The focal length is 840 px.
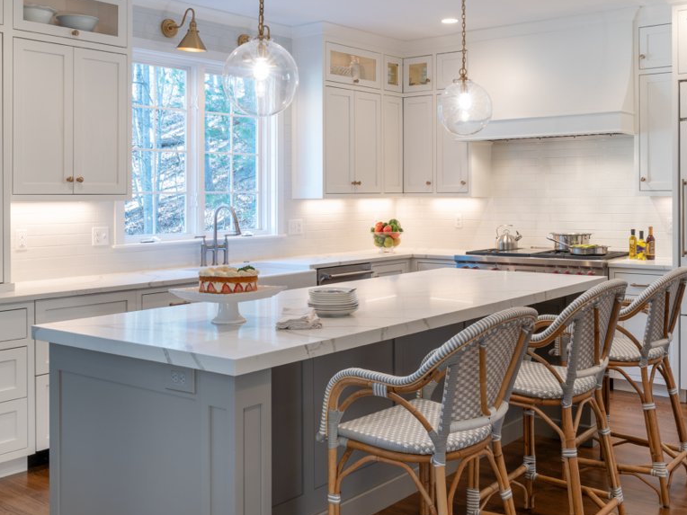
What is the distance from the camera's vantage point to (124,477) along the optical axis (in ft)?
8.98

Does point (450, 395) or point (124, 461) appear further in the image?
point (124, 461)

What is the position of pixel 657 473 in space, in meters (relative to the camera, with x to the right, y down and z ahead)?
(1.34, 0.92, 3.49)

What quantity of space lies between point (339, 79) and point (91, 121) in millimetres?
2232

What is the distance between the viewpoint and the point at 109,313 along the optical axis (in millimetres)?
4661

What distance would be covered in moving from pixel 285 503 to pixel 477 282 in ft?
5.12

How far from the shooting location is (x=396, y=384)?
2305mm

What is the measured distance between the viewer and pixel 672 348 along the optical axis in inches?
212

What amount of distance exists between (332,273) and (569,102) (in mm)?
2078

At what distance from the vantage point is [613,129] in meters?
5.71

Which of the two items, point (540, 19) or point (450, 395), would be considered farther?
point (540, 19)

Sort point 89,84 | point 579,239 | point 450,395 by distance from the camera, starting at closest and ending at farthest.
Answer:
1. point 450,395
2. point 89,84
3. point 579,239

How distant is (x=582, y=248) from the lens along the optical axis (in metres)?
5.77

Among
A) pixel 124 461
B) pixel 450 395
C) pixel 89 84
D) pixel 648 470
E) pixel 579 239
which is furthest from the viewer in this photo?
pixel 579 239

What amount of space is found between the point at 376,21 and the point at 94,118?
7.67ft

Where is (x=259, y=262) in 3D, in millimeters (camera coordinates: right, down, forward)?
(-587, 41, 5971)

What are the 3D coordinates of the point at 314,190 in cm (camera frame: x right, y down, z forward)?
(-22, -50, 640)

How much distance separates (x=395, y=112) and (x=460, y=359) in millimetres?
4934

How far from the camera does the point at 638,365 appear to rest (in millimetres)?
3577

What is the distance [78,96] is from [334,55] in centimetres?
228

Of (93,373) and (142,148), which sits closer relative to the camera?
(93,373)

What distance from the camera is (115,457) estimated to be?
9.10 ft

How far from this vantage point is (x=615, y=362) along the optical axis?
3.57m
